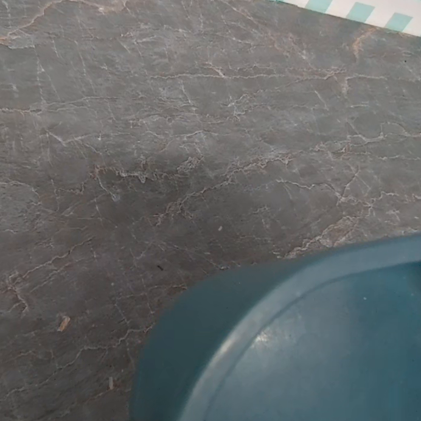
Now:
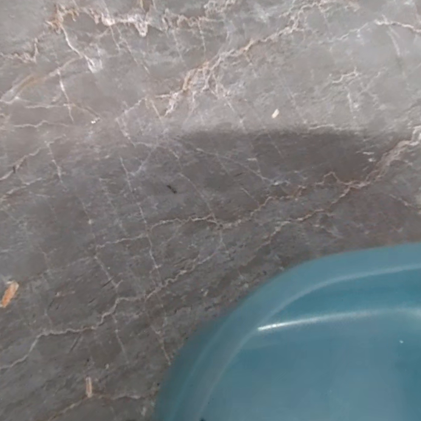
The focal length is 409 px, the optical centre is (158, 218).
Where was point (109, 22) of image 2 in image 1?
[124, 175]
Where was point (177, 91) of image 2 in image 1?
[162, 213]
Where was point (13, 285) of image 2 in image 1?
[66, 318]
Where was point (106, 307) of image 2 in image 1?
[122, 334]
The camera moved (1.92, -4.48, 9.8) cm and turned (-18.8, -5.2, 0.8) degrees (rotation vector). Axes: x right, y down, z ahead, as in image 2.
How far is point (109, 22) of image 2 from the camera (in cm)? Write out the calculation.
In image 1: (124, 175)
Lens distortion: small, but non-square pixels can throw off triangulation
Estimated depth ≈ 16.3 cm
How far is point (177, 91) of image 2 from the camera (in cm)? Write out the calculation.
In image 1: (162, 213)
Lens distortion: small, but non-square pixels can throw off triangulation
Estimated depth ≈ 16.3 cm
